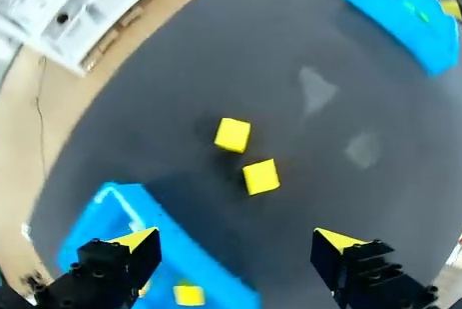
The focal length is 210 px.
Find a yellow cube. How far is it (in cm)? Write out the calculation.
Pixel: (261, 179)
Edge pixels: (245, 181), (277, 172)
Span in the image = √((277 − 245)² + (181 − 172)²) = 33 px
Actual span ≈ 3.5 cm
Depth = focal length × actual span / span in the image = 210 × 3.5 / 33 = 22.3 cm
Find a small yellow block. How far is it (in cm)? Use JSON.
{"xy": [189, 295], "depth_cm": 20.3}
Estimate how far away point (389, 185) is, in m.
0.235
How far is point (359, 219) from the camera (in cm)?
23.4
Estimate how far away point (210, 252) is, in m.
0.242
